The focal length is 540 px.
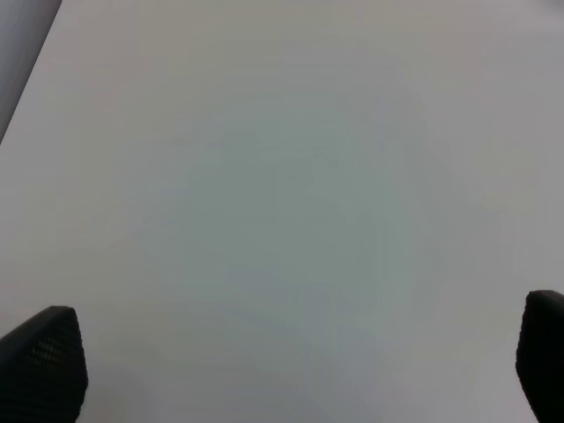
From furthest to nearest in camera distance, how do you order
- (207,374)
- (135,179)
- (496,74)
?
(496,74) > (135,179) > (207,374)

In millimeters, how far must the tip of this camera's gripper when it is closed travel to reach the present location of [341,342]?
259

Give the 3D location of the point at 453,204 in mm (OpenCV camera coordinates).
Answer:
(133, -7, 426)

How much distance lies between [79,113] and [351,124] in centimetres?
24.0

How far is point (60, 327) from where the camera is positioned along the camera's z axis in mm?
109

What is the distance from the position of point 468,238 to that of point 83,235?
29.3 cm

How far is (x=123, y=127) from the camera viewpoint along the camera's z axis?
471 millimetres

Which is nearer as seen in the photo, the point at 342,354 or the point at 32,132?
the point at 342,354

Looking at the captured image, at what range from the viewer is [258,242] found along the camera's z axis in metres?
0.410

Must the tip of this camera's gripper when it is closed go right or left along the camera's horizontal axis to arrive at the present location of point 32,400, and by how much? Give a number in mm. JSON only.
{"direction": "left", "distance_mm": 50}

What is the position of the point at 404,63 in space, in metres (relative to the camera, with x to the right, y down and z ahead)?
(0.113, -0.141, 0.510)

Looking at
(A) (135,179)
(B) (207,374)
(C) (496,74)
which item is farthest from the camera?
(C) (496,74)

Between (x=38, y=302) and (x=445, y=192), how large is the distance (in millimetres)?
317

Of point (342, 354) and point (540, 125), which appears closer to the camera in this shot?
point (342, 354)

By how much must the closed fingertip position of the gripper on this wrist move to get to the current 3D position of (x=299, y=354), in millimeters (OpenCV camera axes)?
(6, 68, 245)

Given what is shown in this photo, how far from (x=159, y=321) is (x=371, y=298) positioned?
15.0 cm

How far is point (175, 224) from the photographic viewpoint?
1.375 ft

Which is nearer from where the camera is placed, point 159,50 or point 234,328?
point 234,328

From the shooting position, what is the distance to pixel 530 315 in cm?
11.6

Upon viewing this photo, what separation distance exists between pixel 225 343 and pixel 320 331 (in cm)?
6.6

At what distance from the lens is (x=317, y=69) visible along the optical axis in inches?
19.95

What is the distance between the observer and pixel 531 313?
11.5 centimetres

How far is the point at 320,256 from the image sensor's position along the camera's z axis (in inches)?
15.89

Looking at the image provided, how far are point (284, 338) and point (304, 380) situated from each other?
3.1cm

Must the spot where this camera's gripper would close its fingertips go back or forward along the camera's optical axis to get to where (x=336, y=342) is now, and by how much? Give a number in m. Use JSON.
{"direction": "forward", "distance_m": 0.249}

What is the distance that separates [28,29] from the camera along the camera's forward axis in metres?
0.545

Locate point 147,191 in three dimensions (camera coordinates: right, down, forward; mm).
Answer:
(-111, -17, 436)
